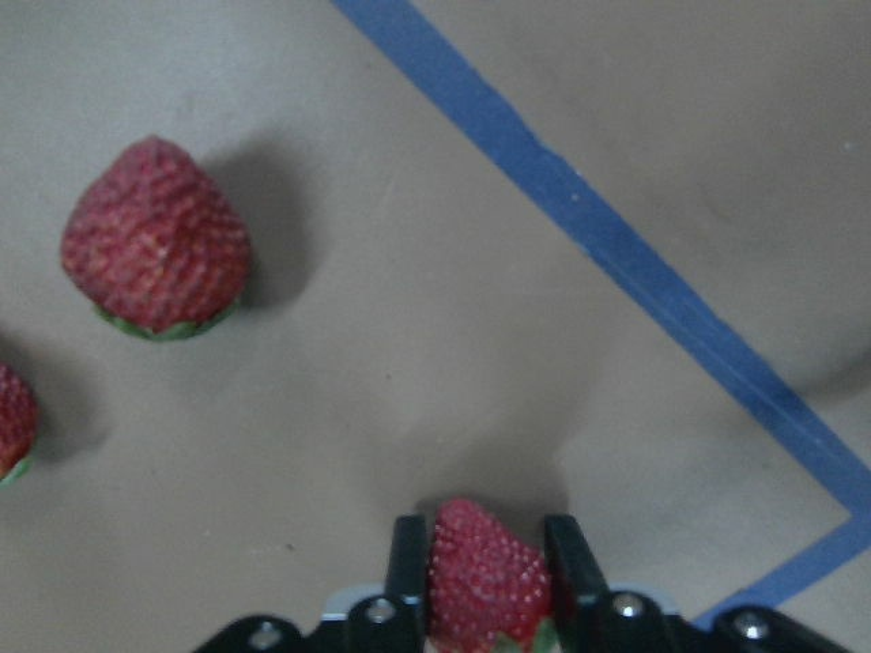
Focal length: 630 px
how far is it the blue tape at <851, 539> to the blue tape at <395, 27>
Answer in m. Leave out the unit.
0.153

